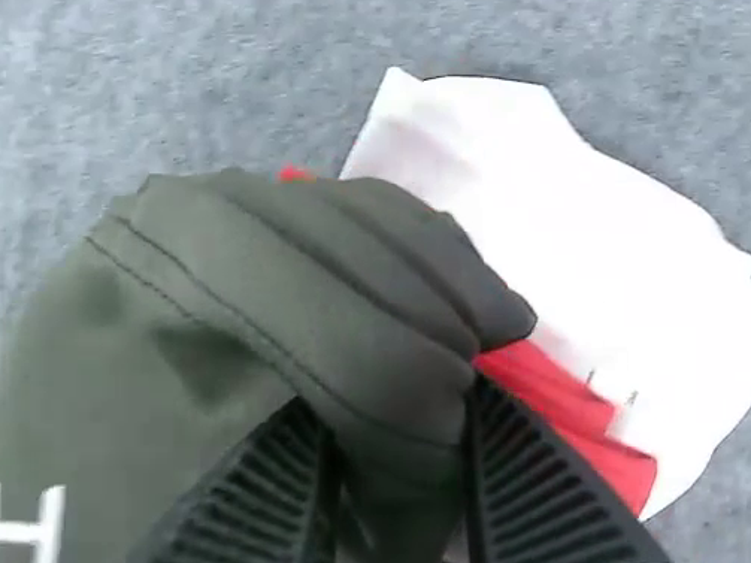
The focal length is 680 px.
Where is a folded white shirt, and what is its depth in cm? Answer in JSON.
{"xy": [609, 272], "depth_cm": 21.7}
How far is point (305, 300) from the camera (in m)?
0.12
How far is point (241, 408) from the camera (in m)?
0.13
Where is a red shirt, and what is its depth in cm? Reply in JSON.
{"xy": [563, 408], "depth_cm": 19.6}
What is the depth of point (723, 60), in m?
0.22
